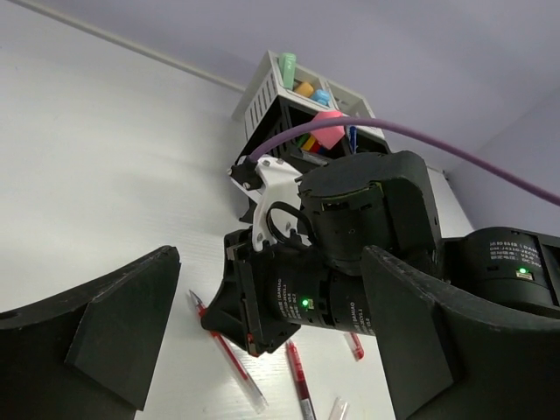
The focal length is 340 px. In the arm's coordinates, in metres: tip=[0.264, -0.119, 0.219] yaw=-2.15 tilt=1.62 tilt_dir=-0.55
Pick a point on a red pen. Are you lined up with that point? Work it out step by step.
Red pen: at (296, 367)
Spot straight below the gripper: (150, 383)
Error right in the image: about 0.143 m
Error up in the image: about 0.035 m
Image right, in the arm's axes = (cos(yaw), sin(yaw)) = (cos(-2.15), sin(-2.15)) = (-0.547, -0.837)
Image up, in the arm's axes = (-sin(yaw), cos(yaw)) = (0.837, -0.547)
Move = error right * image right + error up * image up = 0.143 * (-0.547, -0.837) + 0.035 * (0.837, -0.547) = (-0.049, -0.139) m
Target = tip + move = (0.264, -0.119) + (-0.049, -0.139) = (0.215, -0.258) m
Distance to move = sqrt((-0.049)^2 + (-0.139)^2) = 0.147 m
Lined up (within 0.02 m)? 0.147 >= 0.02, so no
